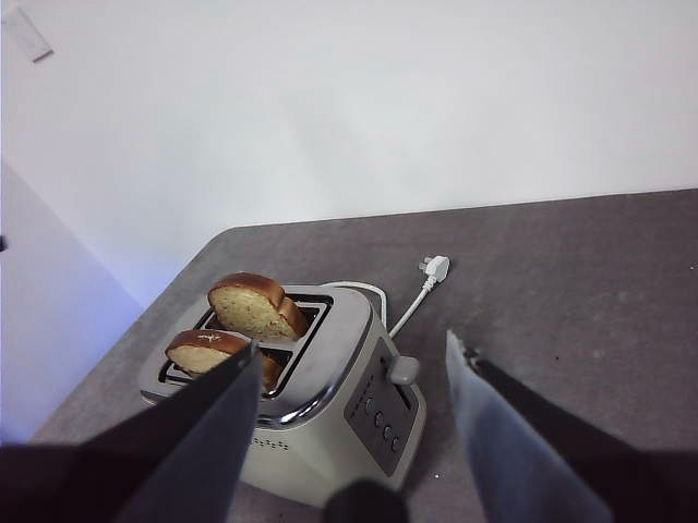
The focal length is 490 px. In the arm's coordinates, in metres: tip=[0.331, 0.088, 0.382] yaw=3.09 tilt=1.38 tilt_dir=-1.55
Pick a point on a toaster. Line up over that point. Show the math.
Toaster: at (340, 420)
Spot straight below the gripper: below the image
Error right in the image ≈ -0.091 m
Error up in the image ≈ 0.169 m
Image right, in the arm's axes = (cos(yaw), sin(yaw)) = (cos(3.09), sin(3.09)) = (-0.999, 0.052)
Image up, in the arm's axes = (-sin(yaw), cos(yaw)) = (-0.052, -0.999)
Move = error right * image right + error up * image up = -0.091 * (-0.999, 0.052) + 0.169 * (-0.052, -0.999) = (0.082, -0.174) m
Goal = tip + move = (0.331, 0.088) + (0.082, -0.174) = (0.413, -0.086) m
Length of the move = sqrt(0.082^2 + (-0.174)^2) = 0.192 m
Lined up before moving (within 0.02 m)? 0.192 >= 0.02, so no
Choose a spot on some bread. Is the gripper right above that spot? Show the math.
Bread: at (251, 304)
Spot straight below the gripper: below the image
Error right in the image ≈ -0.167 m
Error up in the image ≈ 0.286 m
Image right, in the arm's axes = (cos(yaw), sin(yaw)) = (cos(3.09), sin(3.09)) = (-0.999, 0.052)
Image up, in the arm's axes = (-sin(yaw), cos(yaw)) = (-0.052, -0.999)
Move = error right * image right + error up * image up = -0.167 * (-0.999, 0.052) + 0.286 * (-0.052, -0.999) = (0.152, -0.294) m
Goal = tip + move = (0.331, 0.088) + (0.152, -0.294) = (0.483, -0.206) m
Length of the move = sqrt(0.152^2 + (-0.294)^2) = 0.331 m
Lined up (within 0.02 m)? 0.331 >= 0.02, so no
